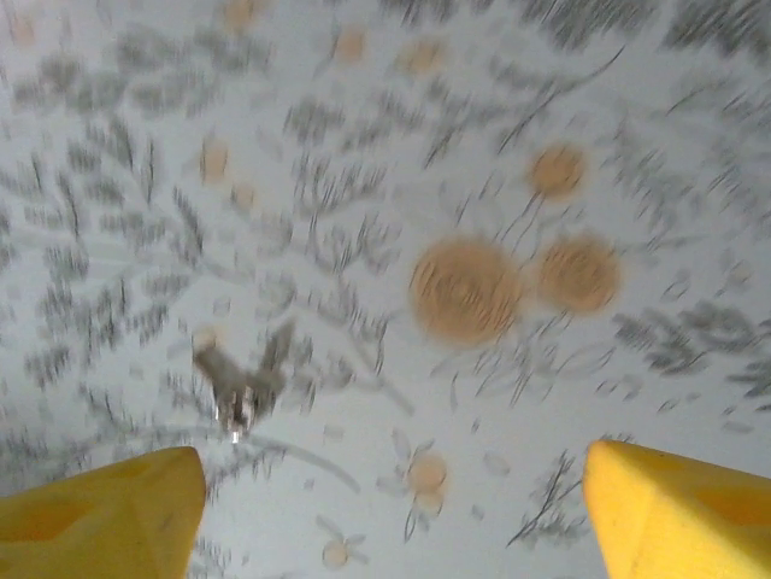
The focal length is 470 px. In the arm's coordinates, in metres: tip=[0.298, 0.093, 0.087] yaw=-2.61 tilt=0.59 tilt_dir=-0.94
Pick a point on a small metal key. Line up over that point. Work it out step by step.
Small metal key: pixel (239, 387)
Spot straight below the gripper: (406, 420)
Error right in the image ≈ -0.060 m
Error up in the image ≈ 0.012 m
Image right, in the arm's axes = (cos(yaw), sin(yaw)) = (cos(-2.61), sin(-2.61)) = (-0.862, -0.507)
Image up, in the arm's axes = (-sin(yaw), cos(yaw)) = (0.507, -0.862)
Move = error right * image right + error up * image up = -0.060 * (-0.862, -0.507) + 0.012 * (0.507, -0.862) = (0.058, 0.020) m
New position = tip + move = (0.298, 0.093) + (0.058, 0.020) = (0.356, 0.113) m
Length of the move = sqrt(0.058^2 + 0.020^2) = 0.061 m
Lined up before moving (within 0.02 m)? 0.061 >= 0.02, so no
